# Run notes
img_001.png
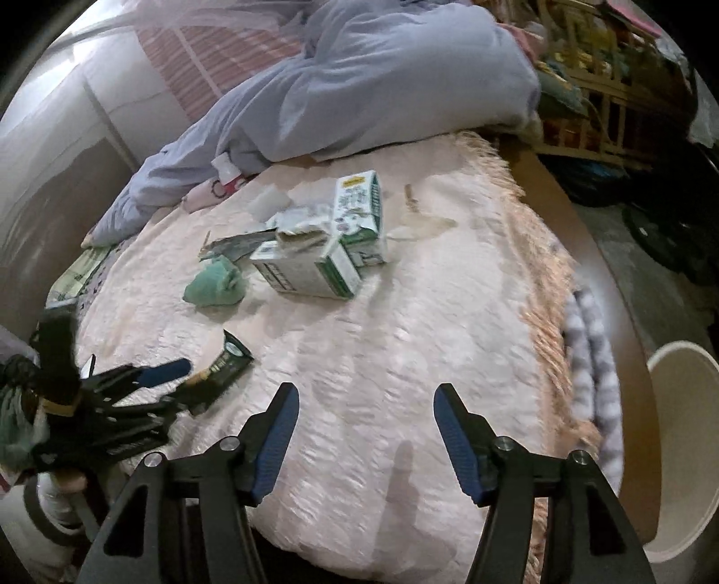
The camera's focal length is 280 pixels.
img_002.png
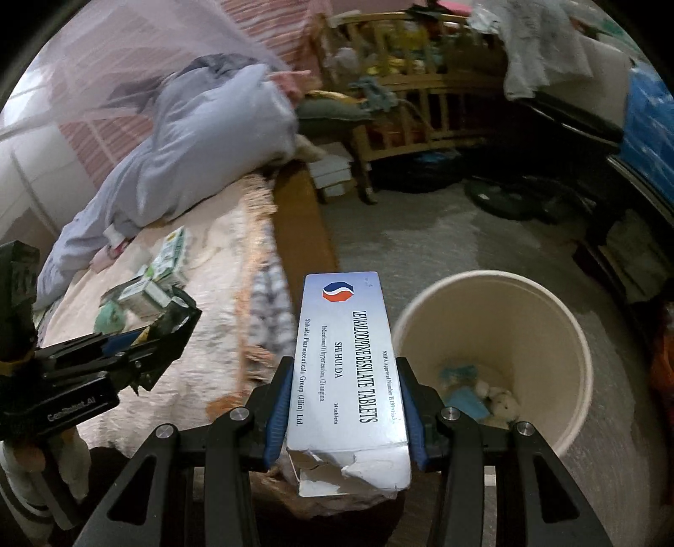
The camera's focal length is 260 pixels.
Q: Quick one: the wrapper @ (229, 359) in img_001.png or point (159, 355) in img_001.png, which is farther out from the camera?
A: Point (159, 355) in img_001.png.
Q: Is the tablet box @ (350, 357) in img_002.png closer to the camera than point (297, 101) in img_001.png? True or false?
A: True.
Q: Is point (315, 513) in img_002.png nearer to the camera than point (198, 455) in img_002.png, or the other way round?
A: Point (198, 455) in img_002.png.
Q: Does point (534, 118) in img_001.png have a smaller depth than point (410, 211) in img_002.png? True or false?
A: True.
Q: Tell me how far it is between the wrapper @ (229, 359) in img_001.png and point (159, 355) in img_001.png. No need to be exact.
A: Roughly 19cm.
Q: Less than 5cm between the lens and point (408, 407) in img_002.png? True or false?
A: False.
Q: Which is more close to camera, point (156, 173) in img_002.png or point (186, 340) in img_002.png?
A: Point (186, 340) in img_002.png.
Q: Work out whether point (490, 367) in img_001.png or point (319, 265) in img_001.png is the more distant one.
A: Point (319, 265) in img_001.png.
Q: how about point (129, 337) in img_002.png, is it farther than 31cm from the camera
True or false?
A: False.
